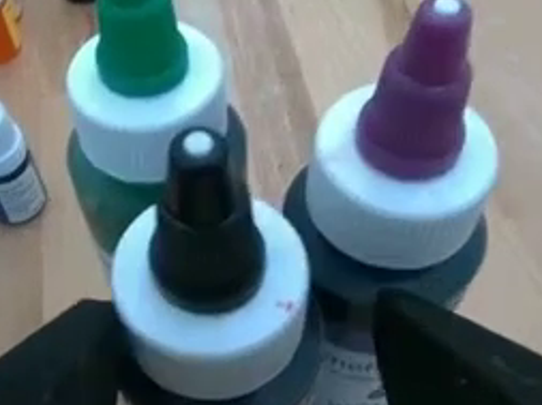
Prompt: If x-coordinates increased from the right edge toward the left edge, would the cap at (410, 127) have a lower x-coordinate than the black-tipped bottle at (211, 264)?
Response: Yes.

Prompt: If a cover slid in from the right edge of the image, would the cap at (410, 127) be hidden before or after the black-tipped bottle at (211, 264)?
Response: Before.

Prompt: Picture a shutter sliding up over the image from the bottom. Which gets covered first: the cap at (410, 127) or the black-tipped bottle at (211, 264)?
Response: The black-tipped bottle.

